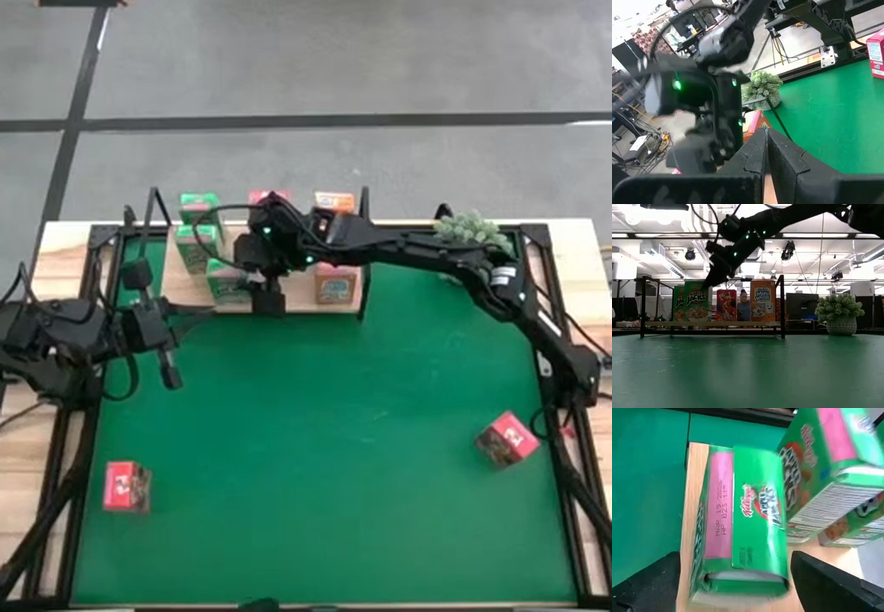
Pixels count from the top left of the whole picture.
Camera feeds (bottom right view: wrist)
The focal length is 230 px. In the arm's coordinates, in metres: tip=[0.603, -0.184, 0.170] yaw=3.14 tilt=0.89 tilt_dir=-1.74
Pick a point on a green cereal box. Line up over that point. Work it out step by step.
Green cereal box: at (738, 530)
Spot straight below the gripper: (742, 563)
Gap right in the picture ≈ -0.008 m
Gap up in the picture ≈ 0.005 m
Picture right, in the arm's axes = (cos(yaw), sin(yaw)) = (cos(3.14), sin(3.14)) = (-1.000, 0.002)
Picture up, in the arm's axes = (-sin(yaw), cos(yaw)) = (-0.002, -1.000)
Move = gap right * picture right + gap up * picture up = -0.008 * (-1.000, 0.002) + 0.005 * (-0.002, -1.000) = (0.008, -0.005) m
New position = tip + move = (0.603, -0.184) + (0.008, -0.005) = (0.611, -0.189) m
Length of the move = sqrt(0.008^2 + (-0.005)^2) = 0.009 m
Already lined up (within 0.02 m)? 0.009 < 0.02, so yes
